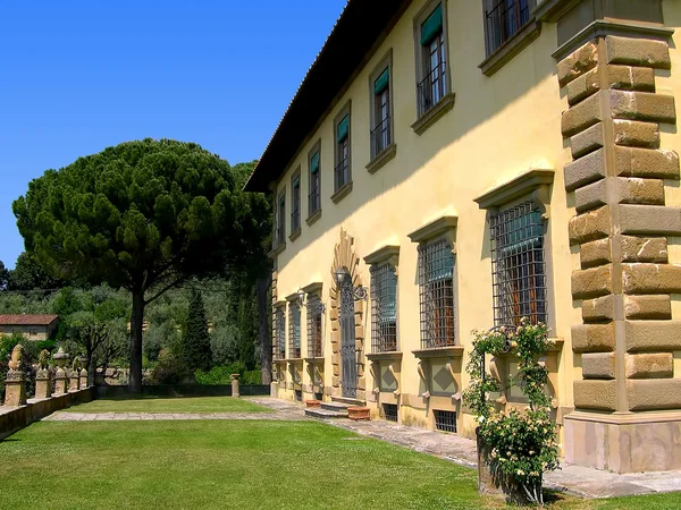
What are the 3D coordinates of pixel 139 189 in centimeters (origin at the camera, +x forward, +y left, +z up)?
(2767, 739, 240)

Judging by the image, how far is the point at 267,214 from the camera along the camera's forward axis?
3162 centimetres

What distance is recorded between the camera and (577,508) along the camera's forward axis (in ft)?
18.2

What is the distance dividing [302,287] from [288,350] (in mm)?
3333

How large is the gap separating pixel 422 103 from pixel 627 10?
5101mm

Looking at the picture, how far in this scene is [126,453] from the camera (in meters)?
9.35

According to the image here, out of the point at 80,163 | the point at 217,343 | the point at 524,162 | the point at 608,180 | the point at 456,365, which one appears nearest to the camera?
the point at 608,180

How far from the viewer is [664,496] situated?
5.69 metres

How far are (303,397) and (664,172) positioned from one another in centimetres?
1503

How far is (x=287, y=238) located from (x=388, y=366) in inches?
413

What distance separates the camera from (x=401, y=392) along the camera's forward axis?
1316 centimetres

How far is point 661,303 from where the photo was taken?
7109 millimetres

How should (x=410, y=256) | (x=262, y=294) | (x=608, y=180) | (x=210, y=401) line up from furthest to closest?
(x=262, y=294) → (x=210, y=401) → (x=410, y=256) → (x=608, y=180)

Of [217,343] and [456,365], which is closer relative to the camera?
[456,365]

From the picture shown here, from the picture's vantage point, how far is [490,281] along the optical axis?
32.0 ft

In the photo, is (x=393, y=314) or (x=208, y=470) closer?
(x=208, y=470)

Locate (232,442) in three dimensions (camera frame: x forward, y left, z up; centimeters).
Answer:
(1057, 152, -263)

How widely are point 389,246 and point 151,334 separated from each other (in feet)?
131

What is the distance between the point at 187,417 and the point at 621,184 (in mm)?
11150

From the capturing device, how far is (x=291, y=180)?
76.0 feet

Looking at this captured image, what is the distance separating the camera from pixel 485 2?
397 inches

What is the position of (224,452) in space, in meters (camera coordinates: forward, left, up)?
(9.37, 1.45, -2.46)

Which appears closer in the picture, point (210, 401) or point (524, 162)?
point (524, 162)
